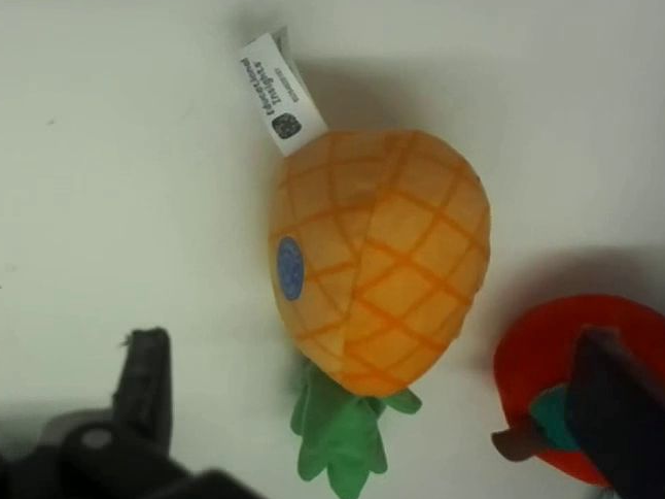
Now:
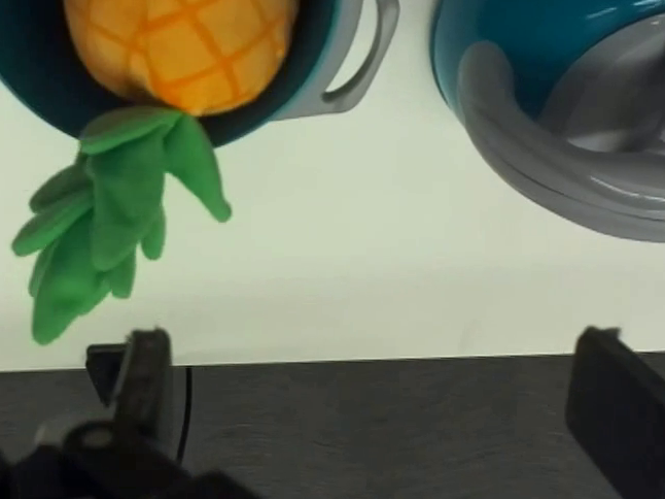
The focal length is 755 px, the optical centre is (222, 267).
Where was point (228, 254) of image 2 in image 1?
out of view
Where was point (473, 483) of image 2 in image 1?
out of view
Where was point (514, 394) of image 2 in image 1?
out of view
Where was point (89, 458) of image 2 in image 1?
on the gripper
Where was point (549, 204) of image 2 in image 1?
out of view
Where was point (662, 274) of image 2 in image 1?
out of view
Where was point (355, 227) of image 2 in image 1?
out of view
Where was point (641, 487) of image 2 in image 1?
on the gripper
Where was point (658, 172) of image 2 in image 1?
out of view
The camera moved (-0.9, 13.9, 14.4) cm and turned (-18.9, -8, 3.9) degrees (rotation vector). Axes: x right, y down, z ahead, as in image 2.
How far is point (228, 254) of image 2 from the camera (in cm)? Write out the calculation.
In image 1: out of view, so can't triangulate
Depth by eye ≈ 40.8 cm
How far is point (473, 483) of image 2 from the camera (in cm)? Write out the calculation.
In image 1: out of view, so can't triangulate
Depth by eye ≈ 97.2 cm
